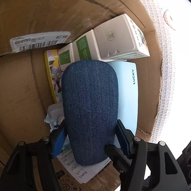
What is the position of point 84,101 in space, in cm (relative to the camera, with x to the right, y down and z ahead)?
(-1.0, 0.6, 8.5)

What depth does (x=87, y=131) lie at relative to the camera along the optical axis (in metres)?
0.089

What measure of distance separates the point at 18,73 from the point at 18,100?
55 millimetres

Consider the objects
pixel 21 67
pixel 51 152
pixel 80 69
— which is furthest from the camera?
pixel 21 67

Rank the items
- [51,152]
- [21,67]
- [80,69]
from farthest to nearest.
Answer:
[21,67]
[80,69]
[51,152]

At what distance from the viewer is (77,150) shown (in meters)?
0.091

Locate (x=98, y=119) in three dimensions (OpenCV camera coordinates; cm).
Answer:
(0.3, 2.4, 9.0)

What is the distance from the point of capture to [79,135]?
8.9 centimetres

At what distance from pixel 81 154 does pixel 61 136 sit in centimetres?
3.6

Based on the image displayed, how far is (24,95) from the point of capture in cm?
14.7

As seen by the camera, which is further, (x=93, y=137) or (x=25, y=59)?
(x=25, y=59)

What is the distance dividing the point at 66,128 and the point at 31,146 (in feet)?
0.148

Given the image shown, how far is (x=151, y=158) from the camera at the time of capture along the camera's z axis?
60 millimetres

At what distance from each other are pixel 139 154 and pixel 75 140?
0.069 m

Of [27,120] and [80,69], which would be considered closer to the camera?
[80,69]

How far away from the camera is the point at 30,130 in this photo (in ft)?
0.524

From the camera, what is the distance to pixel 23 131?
0.145 metres

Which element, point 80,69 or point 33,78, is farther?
point 33,78

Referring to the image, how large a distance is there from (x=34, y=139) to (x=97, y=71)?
0.708ft

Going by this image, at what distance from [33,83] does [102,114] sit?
160 millimetres

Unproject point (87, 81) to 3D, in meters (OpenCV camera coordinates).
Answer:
(-0.008, -0.013, 0.083)

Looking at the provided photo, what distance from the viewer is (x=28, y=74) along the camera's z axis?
146 millimetres

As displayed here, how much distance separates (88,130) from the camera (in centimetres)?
8.9
